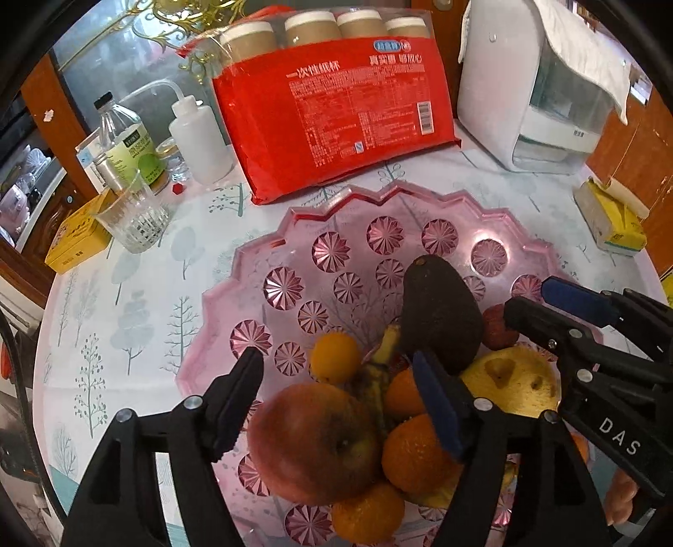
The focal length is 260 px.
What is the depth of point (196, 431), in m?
0.060
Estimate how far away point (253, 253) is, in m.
0.163
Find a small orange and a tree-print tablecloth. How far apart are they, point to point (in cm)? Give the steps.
Small orange: at (335, 358), depth ≈ 15.6 cm
Tree-print tablecloth: at (126, 303), depth ≈ 23.1 cm
Gap across the image ≈ 24.6 cm
Depth gap = 23.1 − 15.6 = 7.5 cm
Straight-line distance = √(gap across the image² + depth gap²) = √(24.6² + 7.5²) = 25.7 cm
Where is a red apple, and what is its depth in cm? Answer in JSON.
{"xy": [316, 438], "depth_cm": 9.6}
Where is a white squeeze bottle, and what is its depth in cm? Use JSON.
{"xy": [198, 139], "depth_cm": 25.6}
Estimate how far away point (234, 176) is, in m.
0.314
